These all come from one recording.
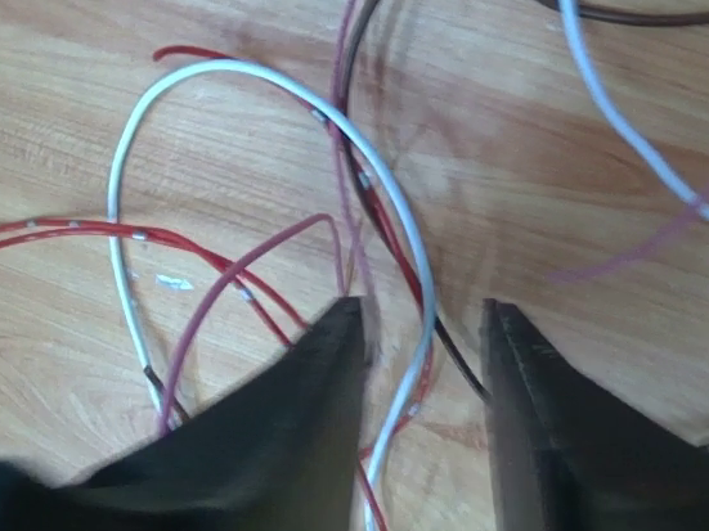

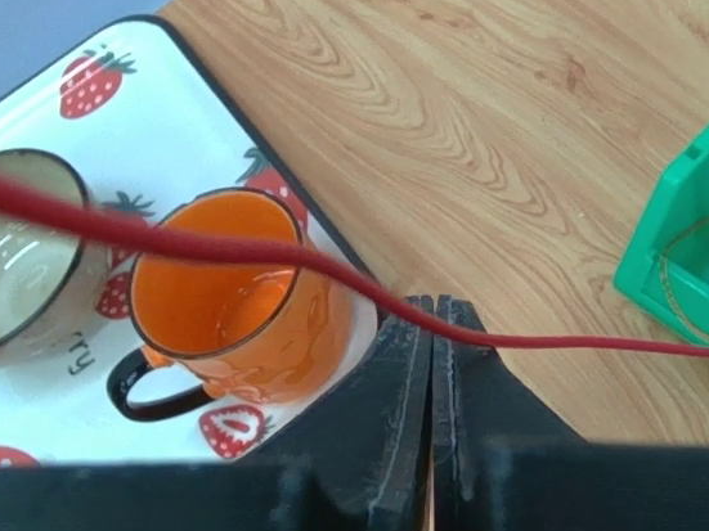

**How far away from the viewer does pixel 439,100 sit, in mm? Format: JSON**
{"value_mm": 513}

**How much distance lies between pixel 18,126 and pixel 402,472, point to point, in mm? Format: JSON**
{"value_mm": 598}

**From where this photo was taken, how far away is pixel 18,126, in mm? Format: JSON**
{"value_mm": 612}

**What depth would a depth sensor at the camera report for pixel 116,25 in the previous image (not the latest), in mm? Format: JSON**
{"value_mm": 163}

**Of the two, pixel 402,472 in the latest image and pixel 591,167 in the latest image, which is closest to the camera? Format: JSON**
{"value": "pixel 402,472 in the latest image"}

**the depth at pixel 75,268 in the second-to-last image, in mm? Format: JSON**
{"value_mm": 194}

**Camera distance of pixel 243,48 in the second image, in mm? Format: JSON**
{"value_mm": 587}

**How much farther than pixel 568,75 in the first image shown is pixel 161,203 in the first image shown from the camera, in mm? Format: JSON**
{"value_mm": 43}

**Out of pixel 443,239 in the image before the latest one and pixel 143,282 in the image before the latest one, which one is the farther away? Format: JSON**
{"value": "pixel 143,282 in the image before the latest one"}

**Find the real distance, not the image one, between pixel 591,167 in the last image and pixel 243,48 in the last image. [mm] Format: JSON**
{"value_mm": 266}

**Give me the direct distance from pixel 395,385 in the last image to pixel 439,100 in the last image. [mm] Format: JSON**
{"value_mm": 430}

